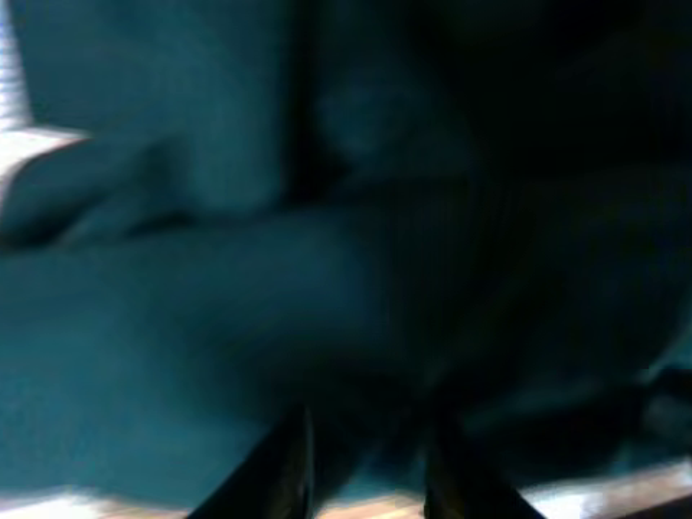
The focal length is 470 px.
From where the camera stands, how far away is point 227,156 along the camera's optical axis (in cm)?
10.5

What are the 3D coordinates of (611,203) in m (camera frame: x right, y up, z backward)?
(0.069, 0.014, -0.117)

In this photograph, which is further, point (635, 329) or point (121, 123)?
point (635, 329)

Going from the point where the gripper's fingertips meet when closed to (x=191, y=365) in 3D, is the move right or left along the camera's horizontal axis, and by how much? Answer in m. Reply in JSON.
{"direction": "left", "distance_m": 0.044}

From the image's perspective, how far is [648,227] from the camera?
0.12 m

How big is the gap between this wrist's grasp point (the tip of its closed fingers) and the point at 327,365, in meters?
0.03

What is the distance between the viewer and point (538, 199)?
11.8 cm

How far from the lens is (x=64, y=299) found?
0.376 ft

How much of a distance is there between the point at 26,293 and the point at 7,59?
0.05 m

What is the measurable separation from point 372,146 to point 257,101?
0.03 m

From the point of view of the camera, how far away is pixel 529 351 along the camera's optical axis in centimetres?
12.9

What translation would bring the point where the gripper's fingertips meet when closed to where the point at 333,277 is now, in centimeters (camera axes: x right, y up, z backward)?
(-0.8, 2.9, -2.2)

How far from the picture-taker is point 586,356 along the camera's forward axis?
5.11 inches

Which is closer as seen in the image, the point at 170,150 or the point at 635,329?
the point at 170,150

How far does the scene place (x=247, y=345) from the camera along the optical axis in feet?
0.39

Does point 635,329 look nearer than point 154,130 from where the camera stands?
No

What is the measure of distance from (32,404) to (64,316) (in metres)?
0.03

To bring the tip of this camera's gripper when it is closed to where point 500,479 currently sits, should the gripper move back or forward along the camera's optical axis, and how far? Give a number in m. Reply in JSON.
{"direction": "back", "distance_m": 0.033}

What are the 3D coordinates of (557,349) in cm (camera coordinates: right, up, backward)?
(6.0, -2.6, -12.9)

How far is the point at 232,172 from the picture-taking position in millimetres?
107

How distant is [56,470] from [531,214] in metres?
0.14

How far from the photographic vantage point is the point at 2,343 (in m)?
0.12

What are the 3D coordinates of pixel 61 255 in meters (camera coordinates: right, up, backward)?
(-0.067, 0.001, -0.113)

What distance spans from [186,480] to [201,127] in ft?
0.30

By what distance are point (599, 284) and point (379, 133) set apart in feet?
0.24
